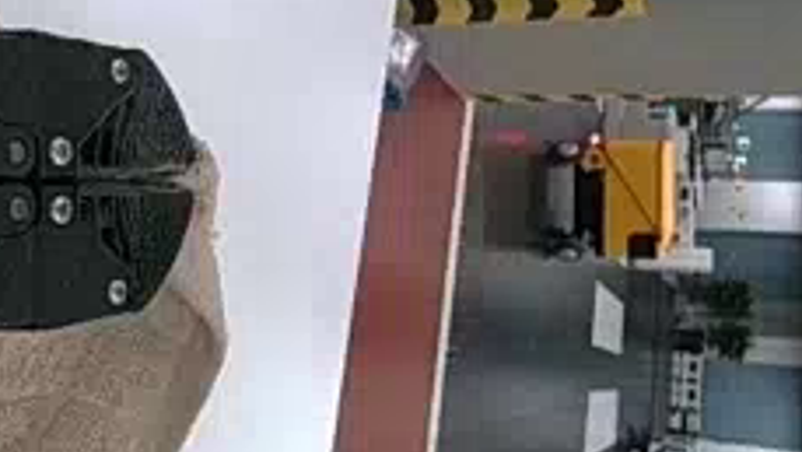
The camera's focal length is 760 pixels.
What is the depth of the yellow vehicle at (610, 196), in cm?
467.2
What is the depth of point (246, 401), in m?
0.399
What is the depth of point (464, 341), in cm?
336.0
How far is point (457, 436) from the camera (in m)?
3.299
